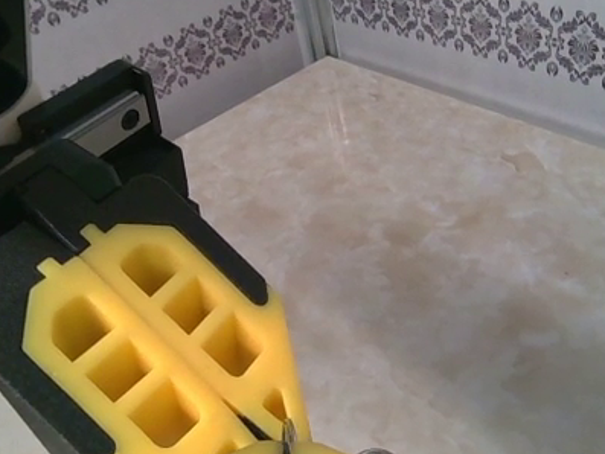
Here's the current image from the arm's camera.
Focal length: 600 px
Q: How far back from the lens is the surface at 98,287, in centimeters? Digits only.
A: 11.8
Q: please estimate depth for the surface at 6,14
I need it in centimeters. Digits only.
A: 10.4
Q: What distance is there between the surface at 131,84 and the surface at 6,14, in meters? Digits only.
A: 0.058
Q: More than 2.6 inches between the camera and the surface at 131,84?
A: Yes.
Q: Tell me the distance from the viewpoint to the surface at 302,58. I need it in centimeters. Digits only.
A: 89.2
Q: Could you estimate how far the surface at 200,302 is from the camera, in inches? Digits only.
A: 5.0
